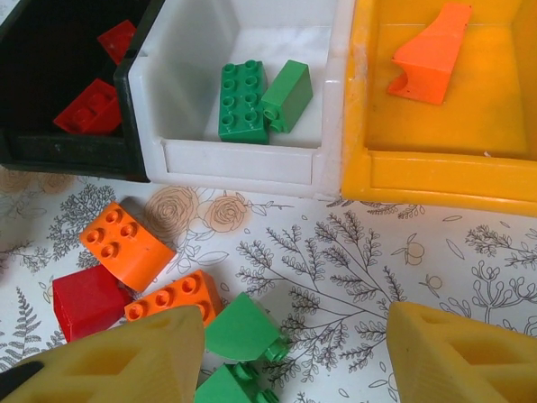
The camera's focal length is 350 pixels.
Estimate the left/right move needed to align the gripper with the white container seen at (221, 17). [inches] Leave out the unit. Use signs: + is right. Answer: -2.2
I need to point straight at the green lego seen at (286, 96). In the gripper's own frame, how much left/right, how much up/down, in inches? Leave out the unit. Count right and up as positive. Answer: [-0.1, 1.1]
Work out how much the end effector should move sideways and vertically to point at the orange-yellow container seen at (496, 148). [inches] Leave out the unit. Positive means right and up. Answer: [5.1, 0.0]
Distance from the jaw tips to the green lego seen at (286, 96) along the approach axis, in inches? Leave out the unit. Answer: 6.4
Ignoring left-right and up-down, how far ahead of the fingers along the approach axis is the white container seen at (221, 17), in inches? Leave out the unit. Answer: 9.5
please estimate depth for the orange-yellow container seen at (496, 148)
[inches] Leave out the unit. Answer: 8.7
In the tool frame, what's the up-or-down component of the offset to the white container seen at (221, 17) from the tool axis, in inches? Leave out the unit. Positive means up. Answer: 3.0
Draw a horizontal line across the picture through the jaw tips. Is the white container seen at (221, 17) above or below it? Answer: above
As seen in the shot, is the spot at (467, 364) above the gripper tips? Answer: no
